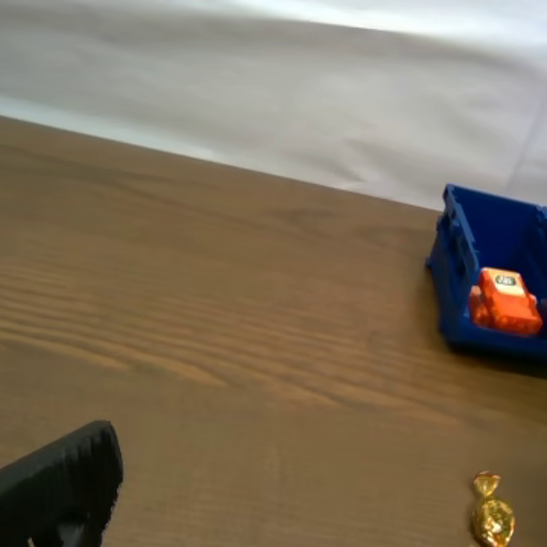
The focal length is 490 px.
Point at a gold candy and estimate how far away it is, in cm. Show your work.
Pixel: (488, 509)
Edge pixels: (473, 509), (511, 509)
Size in pixels = 511 - 473 = 38 px
Physical size ≈ 2.2 cm
Depth = focal length × physical size / size in pixels = 490 × 2.2 / 38 = 28.4 cm
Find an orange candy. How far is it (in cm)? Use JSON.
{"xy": [503, 298], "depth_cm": 39.4}
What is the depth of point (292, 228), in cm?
51.4
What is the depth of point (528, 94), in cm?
57.0
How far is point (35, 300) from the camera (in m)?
0.342
